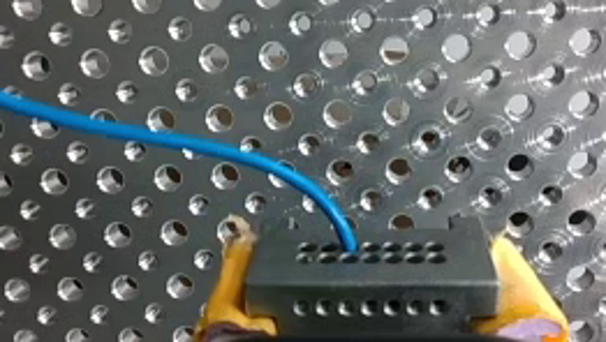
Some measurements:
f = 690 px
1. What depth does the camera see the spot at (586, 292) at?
approx. 9.2 inches
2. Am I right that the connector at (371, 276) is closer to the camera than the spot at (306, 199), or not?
yes
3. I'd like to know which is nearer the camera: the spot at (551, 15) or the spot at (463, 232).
the spot at (463, 232)
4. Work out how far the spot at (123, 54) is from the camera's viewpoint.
approx. 9.4 inches
